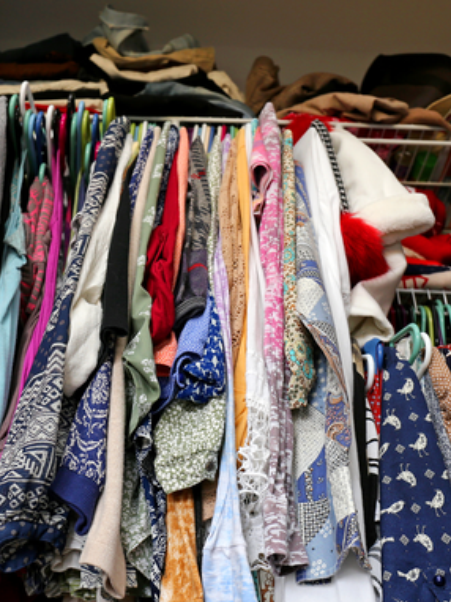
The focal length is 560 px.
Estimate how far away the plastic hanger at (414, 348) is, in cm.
101.2
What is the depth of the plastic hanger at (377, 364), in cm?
98.1
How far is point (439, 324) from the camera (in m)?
1.316
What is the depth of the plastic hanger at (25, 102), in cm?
110.5
